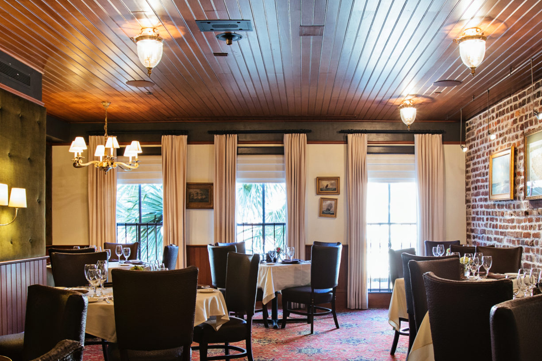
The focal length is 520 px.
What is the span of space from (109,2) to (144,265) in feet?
8.78

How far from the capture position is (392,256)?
19.1ft

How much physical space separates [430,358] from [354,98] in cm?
481

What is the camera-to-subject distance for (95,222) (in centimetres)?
896

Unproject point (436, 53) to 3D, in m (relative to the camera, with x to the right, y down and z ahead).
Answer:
(1.75, -1.32, 5.56)

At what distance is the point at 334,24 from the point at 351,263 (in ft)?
15.3

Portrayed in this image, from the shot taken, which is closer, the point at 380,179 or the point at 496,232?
the point at 496,232

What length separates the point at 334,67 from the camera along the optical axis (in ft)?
20.0

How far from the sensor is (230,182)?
8.81 m

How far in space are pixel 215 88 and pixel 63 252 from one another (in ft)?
9.19

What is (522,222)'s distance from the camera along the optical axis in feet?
21.0

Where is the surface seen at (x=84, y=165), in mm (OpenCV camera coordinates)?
(-2409, -173, 6946)

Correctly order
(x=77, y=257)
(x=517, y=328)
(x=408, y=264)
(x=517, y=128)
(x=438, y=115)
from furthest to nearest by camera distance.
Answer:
(x=438, y=115)
(x=517, y=128)
(x=77, y=257)
(x=408, y=264)
(x=517, y=328)

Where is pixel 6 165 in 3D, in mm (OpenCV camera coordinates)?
(-2797, -134, 5721)

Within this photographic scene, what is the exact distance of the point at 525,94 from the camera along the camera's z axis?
6.48 m

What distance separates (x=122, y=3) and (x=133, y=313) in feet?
8.62

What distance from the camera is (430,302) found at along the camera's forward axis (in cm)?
265

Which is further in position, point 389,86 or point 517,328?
point 389,86

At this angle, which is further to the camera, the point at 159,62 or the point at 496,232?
the point at 496,232

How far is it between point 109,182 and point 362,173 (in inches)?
169

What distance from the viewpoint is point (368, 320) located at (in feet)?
23.9

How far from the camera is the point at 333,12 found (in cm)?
452

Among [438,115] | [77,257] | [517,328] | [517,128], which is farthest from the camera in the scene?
[438,115]
